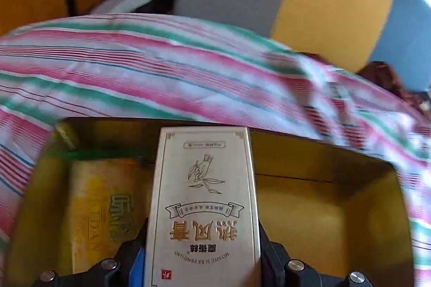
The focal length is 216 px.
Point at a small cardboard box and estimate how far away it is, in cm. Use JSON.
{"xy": [203, 219], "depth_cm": 9.5}
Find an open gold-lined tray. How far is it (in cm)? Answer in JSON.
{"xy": [325, 198], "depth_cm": 16.7}
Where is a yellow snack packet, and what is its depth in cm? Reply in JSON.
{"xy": [101, 212], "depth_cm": 12.5}
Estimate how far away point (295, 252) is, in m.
0.145
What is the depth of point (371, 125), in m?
0.224
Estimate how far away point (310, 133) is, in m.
0.203
